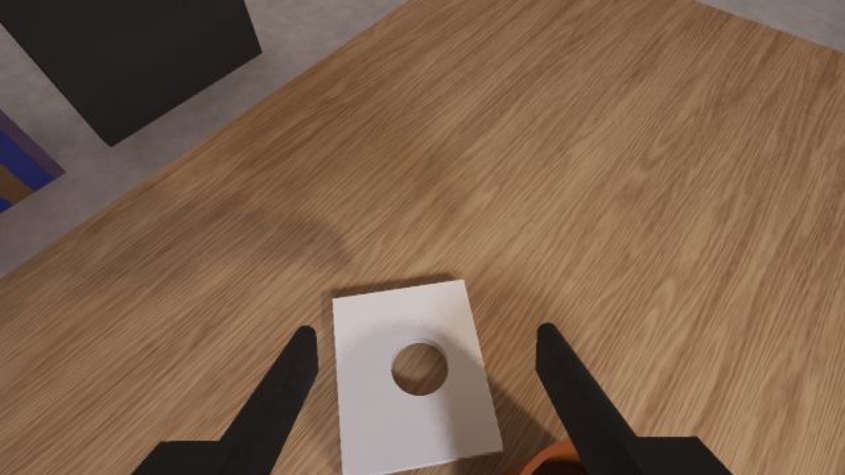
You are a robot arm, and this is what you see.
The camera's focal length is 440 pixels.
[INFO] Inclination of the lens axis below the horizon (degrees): 58
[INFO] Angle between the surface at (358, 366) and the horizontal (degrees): 0
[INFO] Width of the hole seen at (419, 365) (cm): 3.4
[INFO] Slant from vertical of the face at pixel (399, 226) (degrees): 90
